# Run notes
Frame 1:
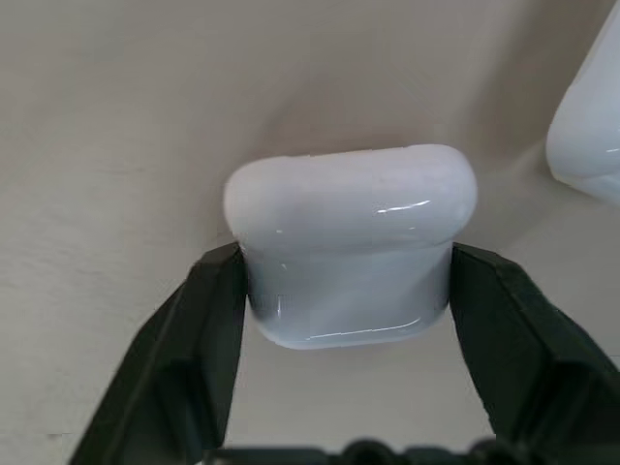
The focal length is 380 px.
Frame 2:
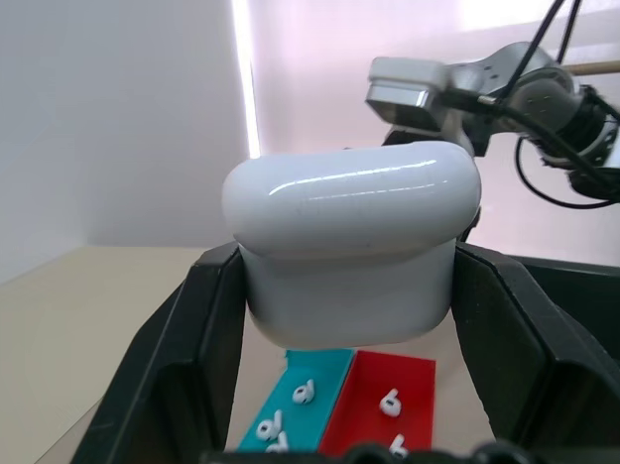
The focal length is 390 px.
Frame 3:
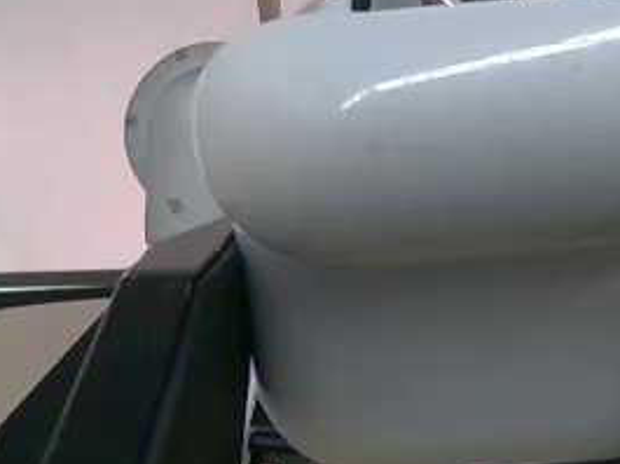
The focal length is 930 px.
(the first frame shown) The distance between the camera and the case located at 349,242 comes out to 3.1 inches.
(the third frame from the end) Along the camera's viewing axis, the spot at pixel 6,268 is 3.7 inches out.
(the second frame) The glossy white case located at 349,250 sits 3.2 inches from the camera.
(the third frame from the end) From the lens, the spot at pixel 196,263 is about 3.4 inches away.
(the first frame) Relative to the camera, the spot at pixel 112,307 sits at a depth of 3.8 inches.
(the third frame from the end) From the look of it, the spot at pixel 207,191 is 3.3 inches from the camera.
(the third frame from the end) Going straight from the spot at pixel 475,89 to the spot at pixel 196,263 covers 2.8 inches.
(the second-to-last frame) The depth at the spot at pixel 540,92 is 12.0 inches.
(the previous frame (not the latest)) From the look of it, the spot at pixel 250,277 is 3.6 inches from the camera.
